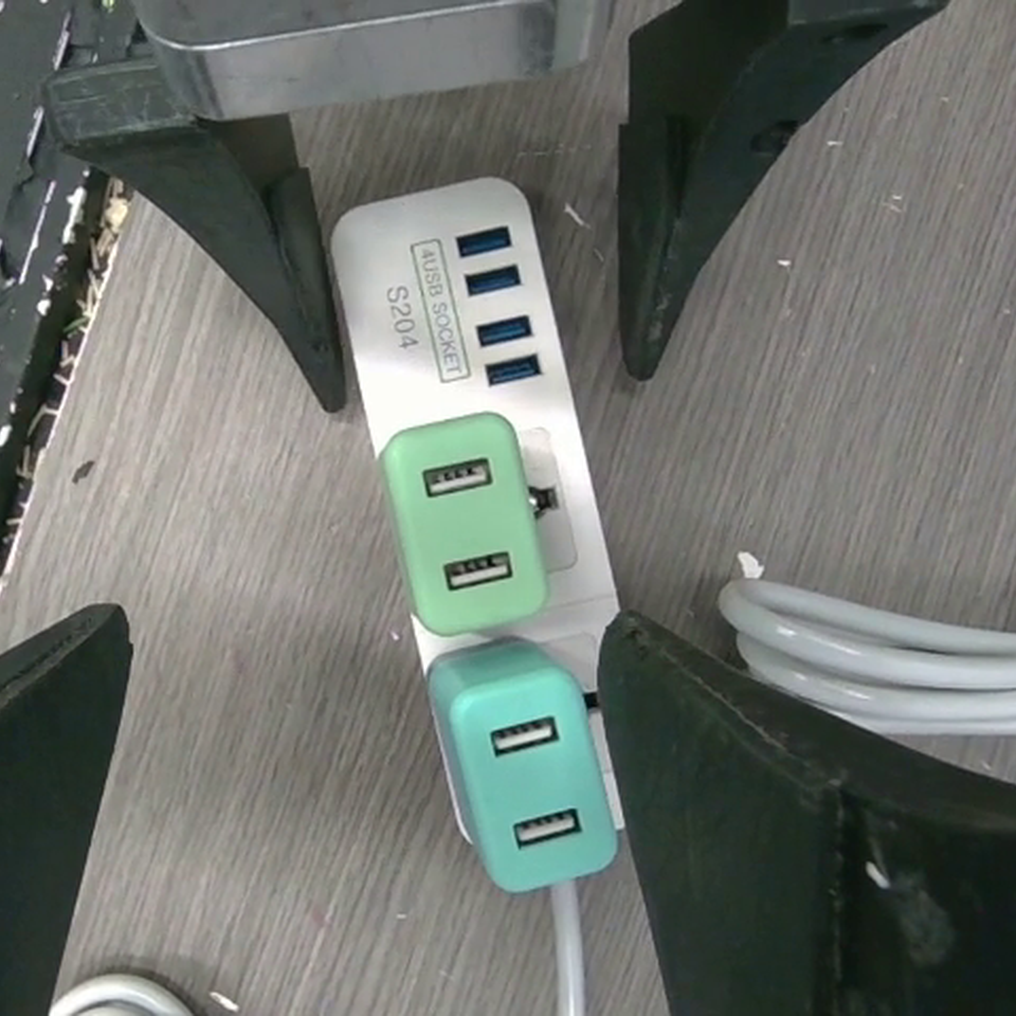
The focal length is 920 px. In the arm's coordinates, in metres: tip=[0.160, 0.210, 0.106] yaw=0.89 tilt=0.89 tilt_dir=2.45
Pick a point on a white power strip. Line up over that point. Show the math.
White power strip: pixel (426, 365)
Going straight down, the gripper lands at: (355, 591)
Error right in the image ≈ 0.016 m
Error up in the image ≈ 0.055 m
Image right, in the arm's axes = (cos(yaw), sin(yaw)) = (cos(0.89), sin(0.89)) = (0.629, 0.777)
Image up, in the arm's axes = (-sin(yaw), cos(yaw)) = (-0.777, 0.629)
Move = error right · image right + error up · image up = 0.016 · (0.629, 0.777) + 0.055 · (-0.777, 0.629) = (-0.033, 0.047) m
Target = tip + move = (0.160, 0.210) + (-0.033, 0.047) = (0.127, 0.257) m
Distance to move = √((-0.033)² + 0.047²) = 0.057 m
Already lined up (within 0.02 m)? 0.057 ≥ 0.02, so no
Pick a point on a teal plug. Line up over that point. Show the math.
Teal plug: pixel (513, 724)
Going straight down, the gripper lands at: (355, 591)
Error right in the image ≈ 0.029 m
Error up in the image ≈ -0.019 m
Image right, in the arm's axes = (cos(yaw), sin(yaw)) = (cos(0.89), sin(0.89)) = (0.629, 0.777)
Image up, in the arm's axes = (-sin(yaw), cos(yaw)) = (-0.777, 0.629)
Move = error right · image right + error up · image up = 0.029 · (0.629, 0.777) + (-0.019) · (-0.777, 0.629) = (0.033, 0.011) m
Target = tip + move = (0.160, 0.210) + (0.033, 0.011) = (0.193, 0.221) m
Distance to move = √(0.033² + 0.011²) = 0.035 m
Already lined up (within 0.02 m)? 0.035 ≥ 0.02, so no
